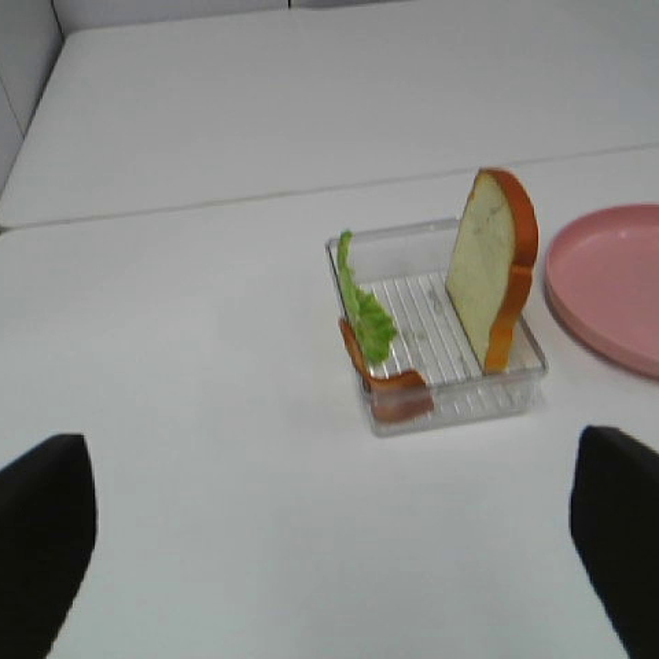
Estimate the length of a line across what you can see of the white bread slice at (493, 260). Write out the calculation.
Physical size ~ 14.5 cm
Edges: (472, 349), (514, 176)
Size in pixels = sqrt((514 - 472)**2 + (349 - 176)**2) = 178 px
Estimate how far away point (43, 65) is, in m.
1.004
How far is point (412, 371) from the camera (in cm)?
54.2
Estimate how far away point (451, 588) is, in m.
0.416
